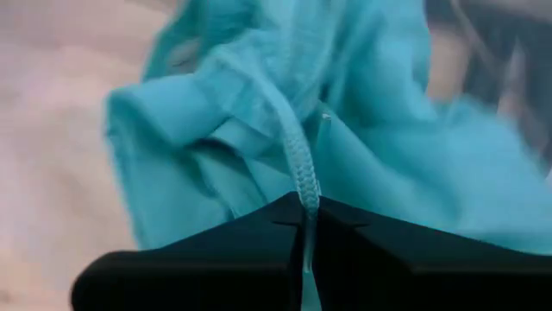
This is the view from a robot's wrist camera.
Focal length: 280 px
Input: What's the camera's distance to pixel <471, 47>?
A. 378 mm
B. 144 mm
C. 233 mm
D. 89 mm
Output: C
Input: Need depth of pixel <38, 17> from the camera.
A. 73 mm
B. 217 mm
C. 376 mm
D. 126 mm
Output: B
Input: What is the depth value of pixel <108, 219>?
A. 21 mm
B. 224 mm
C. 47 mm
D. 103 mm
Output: B
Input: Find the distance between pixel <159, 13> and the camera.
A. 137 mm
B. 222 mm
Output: B
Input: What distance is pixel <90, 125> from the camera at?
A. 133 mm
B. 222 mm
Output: B
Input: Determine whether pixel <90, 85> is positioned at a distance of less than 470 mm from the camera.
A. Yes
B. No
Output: A
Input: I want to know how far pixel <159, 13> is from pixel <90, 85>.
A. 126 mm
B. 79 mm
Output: B
